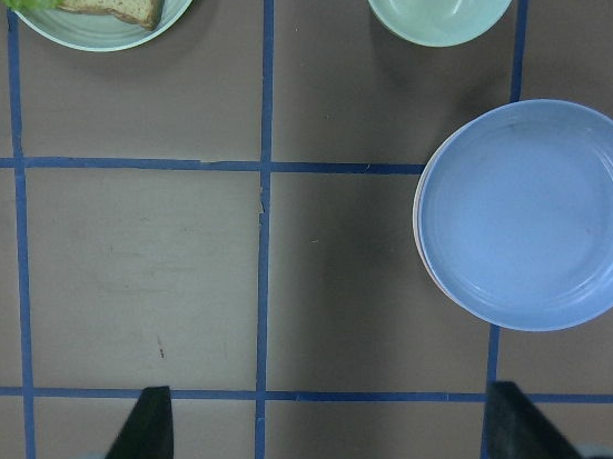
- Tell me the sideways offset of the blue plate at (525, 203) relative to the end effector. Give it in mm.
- Maybe 226 millimeters to the right.
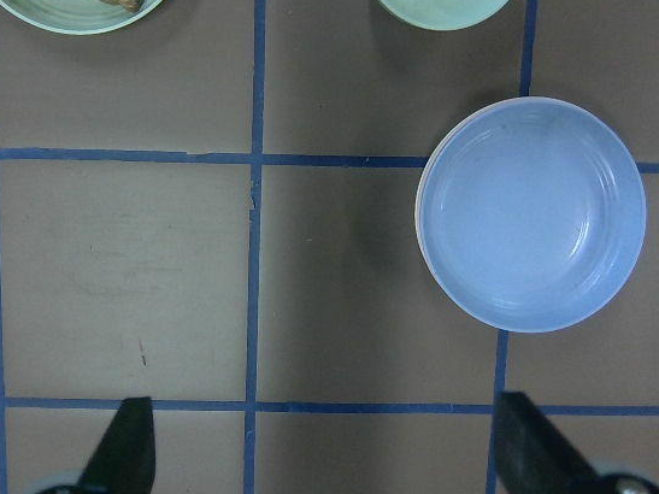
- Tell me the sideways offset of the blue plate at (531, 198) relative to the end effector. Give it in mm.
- Maybe 223 millimeters to the right.
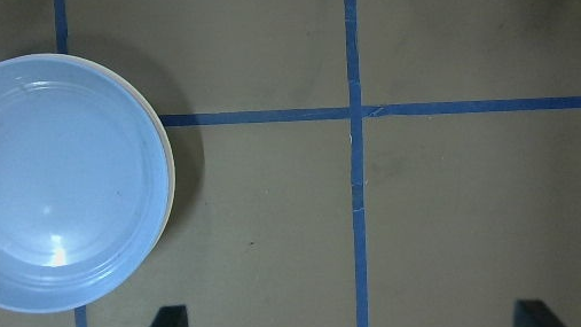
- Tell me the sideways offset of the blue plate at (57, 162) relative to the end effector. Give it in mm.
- Maybe 227 millimeters to the left.
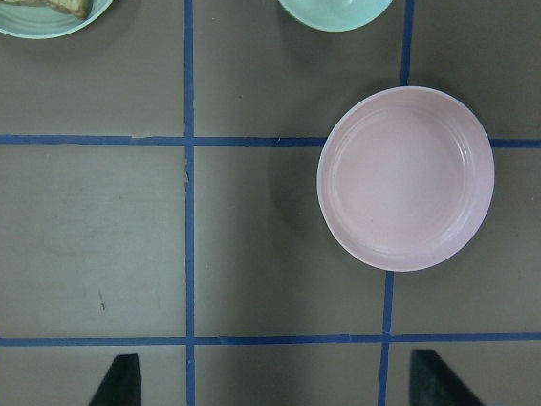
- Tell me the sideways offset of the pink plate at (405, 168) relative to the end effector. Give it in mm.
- Maybe 181 millimeters to the right.
